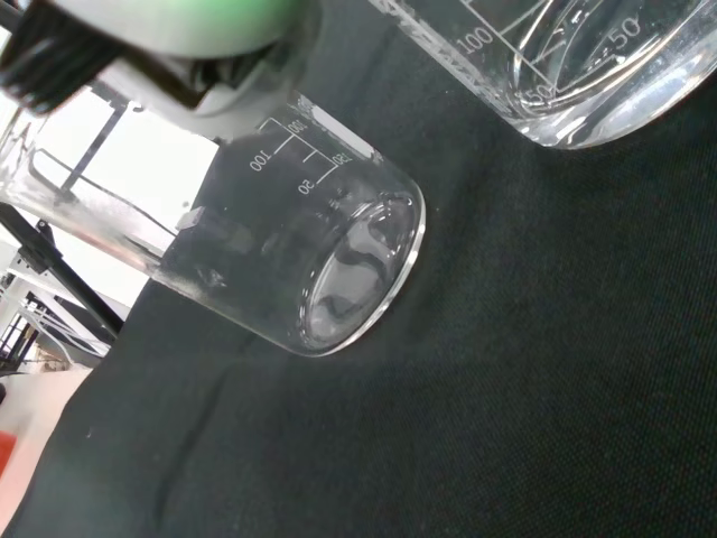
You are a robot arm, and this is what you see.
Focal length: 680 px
Prompt: depth of the point at (174, 243)
Response: About 169 millimetres

Prompt: depth of the point at (224, 225)
Response: About 173 millimetres

Prompt: depth of the point at (178, 349)
Response: About 315 millimetres

Prompt: depth of the point at (611, 113)
Response: About 141 millimetres

Prompt: depth of the point at (297, 167)
Response: About 179 millimetres

Prompt: depth of the point at (508, 291)
Response: About 144 millimetres

Prompt: Tell me the distance between the point at (611, 113) and the point at (438, 117).
Response: About 88 millimetres

